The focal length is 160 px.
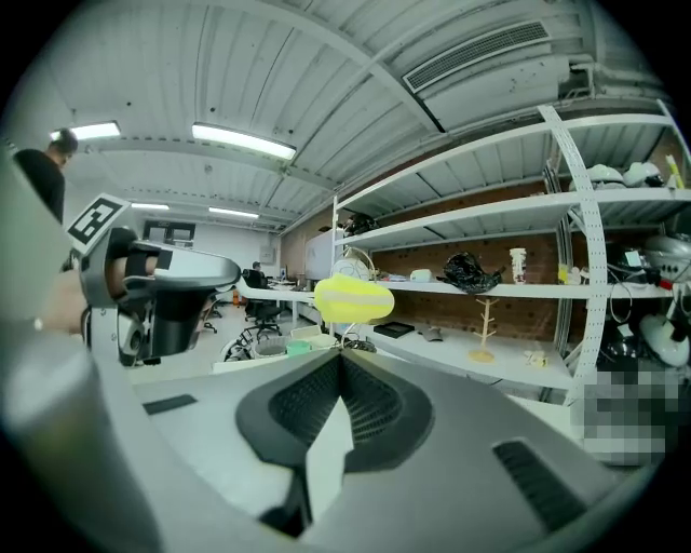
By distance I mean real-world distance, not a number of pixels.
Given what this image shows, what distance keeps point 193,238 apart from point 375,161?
5653 millimetres

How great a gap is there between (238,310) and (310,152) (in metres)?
4.467

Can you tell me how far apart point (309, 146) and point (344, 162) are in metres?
0.660

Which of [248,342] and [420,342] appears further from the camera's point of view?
[248,342]

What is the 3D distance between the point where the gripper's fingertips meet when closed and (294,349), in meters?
0.390

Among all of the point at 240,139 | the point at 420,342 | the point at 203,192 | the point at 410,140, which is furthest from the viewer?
the point at 203,192

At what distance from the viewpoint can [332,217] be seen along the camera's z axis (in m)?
3.165

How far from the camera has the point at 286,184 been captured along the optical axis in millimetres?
3097

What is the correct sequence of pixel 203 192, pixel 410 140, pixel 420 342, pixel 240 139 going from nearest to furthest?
pixel 420 342, pixel 240 139, pixel 410 140, pixel 203 192

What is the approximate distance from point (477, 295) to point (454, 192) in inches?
38.49

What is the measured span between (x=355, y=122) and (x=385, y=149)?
656mm

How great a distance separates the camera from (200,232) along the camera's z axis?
13.839 ft

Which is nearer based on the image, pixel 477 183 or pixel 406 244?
pixel 477 183

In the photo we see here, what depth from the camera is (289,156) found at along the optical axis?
1725 millimetres

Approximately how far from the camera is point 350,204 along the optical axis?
69.08 inches

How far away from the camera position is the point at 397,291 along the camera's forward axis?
188.8 centimetres

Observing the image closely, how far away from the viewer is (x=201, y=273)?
120mm

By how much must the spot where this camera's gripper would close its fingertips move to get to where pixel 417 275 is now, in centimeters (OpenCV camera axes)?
(53.8, -2.4, 101.3)

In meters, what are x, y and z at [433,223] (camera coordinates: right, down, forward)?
(0.564, -0.308, 0.928)

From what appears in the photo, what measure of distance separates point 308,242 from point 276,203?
2003 millimetres

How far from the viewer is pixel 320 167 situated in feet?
8.425

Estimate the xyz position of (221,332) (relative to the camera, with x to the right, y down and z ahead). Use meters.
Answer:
(-2.259, 1.118, 2.515)

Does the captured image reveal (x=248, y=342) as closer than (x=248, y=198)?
Yes

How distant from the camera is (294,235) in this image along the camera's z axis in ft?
15.848

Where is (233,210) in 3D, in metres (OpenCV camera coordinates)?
(-2.839, -1.598, 3.604)

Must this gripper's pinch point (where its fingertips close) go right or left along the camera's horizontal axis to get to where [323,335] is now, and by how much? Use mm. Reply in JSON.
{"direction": "left", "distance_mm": 231}

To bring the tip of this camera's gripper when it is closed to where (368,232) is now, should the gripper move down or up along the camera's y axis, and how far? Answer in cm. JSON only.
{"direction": "up", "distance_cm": 39.7}
